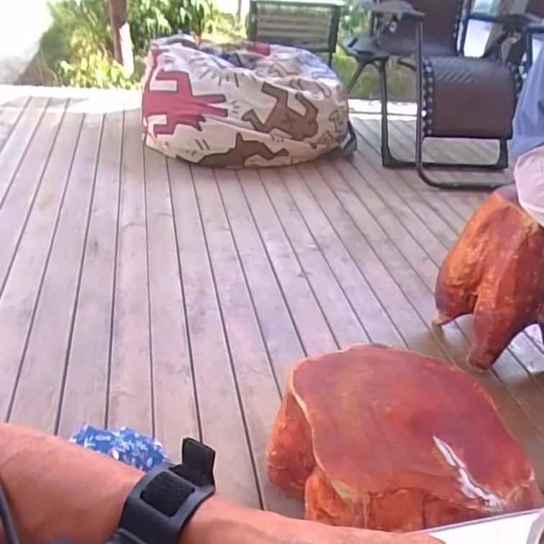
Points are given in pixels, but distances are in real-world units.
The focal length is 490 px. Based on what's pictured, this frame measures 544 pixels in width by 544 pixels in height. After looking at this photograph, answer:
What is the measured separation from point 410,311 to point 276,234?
0.472 metres

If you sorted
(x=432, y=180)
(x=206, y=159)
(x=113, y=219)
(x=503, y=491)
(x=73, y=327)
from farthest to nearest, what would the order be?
(x=432, y=180), (x=206, y=159), (x=113, y=219), (x=73, y=327), (x=503, y=491)

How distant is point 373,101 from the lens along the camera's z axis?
2754 mm

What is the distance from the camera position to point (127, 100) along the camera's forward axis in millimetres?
2162

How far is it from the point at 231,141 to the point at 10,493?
5.184 ft

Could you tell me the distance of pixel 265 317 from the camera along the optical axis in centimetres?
120.6

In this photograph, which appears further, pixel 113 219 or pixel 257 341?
pixel 113 219

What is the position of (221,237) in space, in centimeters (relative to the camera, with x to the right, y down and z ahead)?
(-14.8, -10.3, 145.0)

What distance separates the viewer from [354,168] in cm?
202.3

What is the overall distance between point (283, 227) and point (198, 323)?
0.515 m

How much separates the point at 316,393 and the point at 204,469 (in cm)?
37.1

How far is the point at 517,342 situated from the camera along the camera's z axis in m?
1.199

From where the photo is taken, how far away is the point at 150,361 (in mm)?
1036

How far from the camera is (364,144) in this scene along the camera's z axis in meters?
2.147

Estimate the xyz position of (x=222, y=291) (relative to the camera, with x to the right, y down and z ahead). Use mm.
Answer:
(-127, 51, 1262)

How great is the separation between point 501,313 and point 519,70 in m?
1.198

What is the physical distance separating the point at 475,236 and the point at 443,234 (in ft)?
1.645

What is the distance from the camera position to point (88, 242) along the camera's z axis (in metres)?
1.378

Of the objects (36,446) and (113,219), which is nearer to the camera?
(36,446)

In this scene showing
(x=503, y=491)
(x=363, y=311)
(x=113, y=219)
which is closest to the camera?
(x=503, y=491)

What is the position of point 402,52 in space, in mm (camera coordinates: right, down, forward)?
(501, -843, 1875)

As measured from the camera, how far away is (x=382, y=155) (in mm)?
2081

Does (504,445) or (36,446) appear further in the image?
(504,445)
